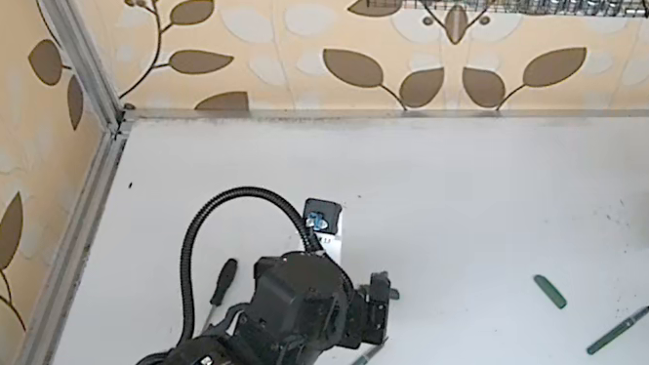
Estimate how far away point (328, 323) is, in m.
0.603
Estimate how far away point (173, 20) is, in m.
1.123
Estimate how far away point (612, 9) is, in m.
0.900
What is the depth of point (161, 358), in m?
0.558
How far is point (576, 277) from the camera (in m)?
1.004
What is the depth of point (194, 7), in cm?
110.1
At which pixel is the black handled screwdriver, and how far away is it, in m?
(218, 294), 0.998 m
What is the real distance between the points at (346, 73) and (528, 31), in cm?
30.5
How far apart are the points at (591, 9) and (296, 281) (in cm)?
55.0
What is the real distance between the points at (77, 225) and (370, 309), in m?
0.657
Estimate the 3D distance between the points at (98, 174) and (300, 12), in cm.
44.9
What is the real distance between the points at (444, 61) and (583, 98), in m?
0.251
